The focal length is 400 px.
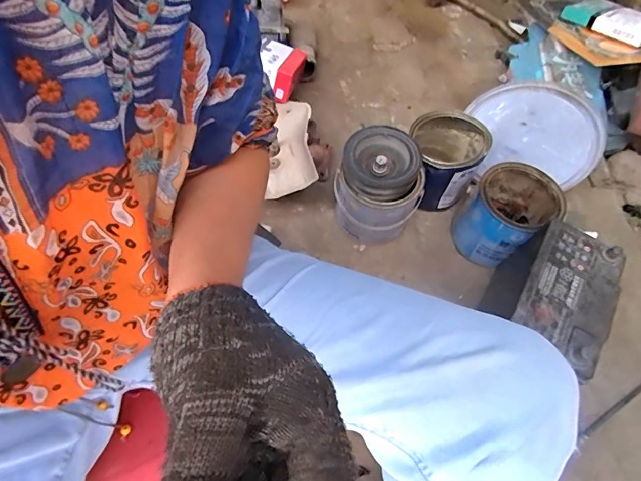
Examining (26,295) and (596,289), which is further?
(596,289)

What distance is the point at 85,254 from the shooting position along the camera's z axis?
258 millimetres

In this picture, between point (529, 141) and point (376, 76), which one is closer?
point (529, 141)

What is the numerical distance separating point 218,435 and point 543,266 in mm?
612

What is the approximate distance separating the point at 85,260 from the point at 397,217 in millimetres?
582

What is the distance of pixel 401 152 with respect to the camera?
2.515ft

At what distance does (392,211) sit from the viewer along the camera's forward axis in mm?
750

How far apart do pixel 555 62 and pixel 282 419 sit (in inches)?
45.12

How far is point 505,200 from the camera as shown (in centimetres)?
88.7

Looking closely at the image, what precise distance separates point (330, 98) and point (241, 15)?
90.5 centimetres

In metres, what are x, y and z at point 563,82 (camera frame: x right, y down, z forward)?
(0.569, -0.371, 0.966)

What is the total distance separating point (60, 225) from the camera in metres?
0.226

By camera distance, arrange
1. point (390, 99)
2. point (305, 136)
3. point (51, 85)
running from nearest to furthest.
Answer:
1. point (51, 85)
2. point (305, 136)
3. point (390, 99)

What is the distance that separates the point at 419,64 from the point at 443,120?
0.418m

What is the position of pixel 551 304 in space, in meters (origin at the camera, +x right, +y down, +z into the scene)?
(0.335, 0.093, 0.598)

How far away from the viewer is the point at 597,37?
3.122 ft

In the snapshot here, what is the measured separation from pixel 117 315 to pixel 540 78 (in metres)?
1.080

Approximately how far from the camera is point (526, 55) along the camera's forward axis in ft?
3.408

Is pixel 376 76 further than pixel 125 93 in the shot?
Yes

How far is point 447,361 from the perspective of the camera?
0.327 meters

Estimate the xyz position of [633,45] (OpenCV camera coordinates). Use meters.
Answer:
(0.688, -0.429, 0.914)

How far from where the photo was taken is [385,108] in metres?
1.084

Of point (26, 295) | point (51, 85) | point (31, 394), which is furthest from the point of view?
point (31, 394)
